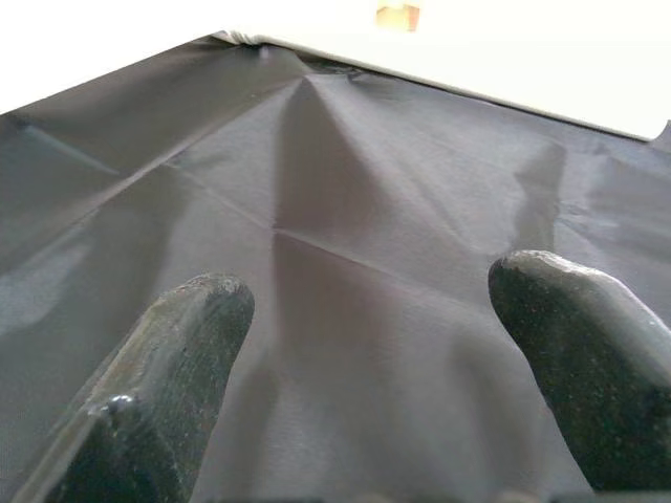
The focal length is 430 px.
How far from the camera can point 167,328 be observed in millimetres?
71

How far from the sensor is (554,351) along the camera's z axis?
0.257ft

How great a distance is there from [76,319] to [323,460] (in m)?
0.12

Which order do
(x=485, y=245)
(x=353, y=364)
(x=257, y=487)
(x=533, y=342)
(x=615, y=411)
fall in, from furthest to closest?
(x=485, y=245) → (x=353, y=364) → (x=257, y=487) → (x=533, y=342) → (x=615, y=411)

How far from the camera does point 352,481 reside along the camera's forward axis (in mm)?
140

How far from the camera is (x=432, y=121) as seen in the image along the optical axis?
0.29 metres

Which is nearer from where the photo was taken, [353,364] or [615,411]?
[615,411]

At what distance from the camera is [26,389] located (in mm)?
151

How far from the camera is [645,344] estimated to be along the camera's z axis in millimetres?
61

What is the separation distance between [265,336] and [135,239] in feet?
0.30

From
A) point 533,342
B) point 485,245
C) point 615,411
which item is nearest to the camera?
point 615,411

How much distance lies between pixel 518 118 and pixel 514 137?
0.03 meters

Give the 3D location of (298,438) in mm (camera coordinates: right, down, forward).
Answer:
(-12, 69, 149)

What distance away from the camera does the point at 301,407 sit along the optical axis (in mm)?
157

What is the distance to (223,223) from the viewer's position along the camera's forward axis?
22.5 centimetres

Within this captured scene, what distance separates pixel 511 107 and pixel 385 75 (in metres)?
0.10

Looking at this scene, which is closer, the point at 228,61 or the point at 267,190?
the point at 267,190

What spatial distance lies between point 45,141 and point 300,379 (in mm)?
226

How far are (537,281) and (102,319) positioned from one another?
0.17 m

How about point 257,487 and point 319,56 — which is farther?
point 319,56

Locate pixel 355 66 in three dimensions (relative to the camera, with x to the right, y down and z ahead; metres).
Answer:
(0.019, -0.145, 0.349)

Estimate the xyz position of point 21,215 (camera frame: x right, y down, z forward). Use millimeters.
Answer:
(-161, -14, 220)

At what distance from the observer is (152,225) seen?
0.22 meters
